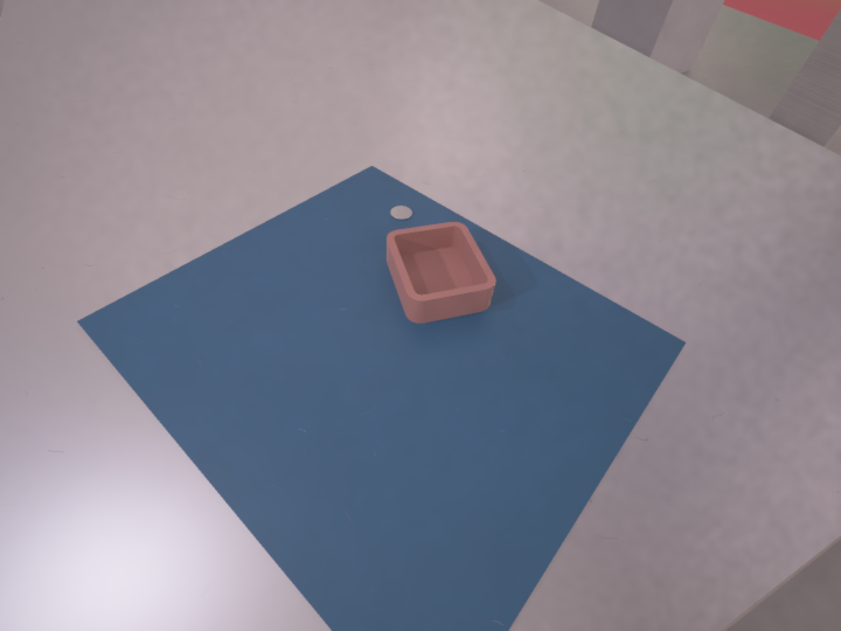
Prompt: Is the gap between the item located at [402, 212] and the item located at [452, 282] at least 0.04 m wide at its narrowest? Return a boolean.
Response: true

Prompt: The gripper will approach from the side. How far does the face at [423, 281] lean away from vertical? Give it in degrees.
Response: 90°

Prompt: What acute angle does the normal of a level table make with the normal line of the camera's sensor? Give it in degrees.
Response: 40°

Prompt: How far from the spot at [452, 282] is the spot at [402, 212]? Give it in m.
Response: 0.13 m

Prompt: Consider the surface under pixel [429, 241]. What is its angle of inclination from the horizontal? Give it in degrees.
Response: 90°

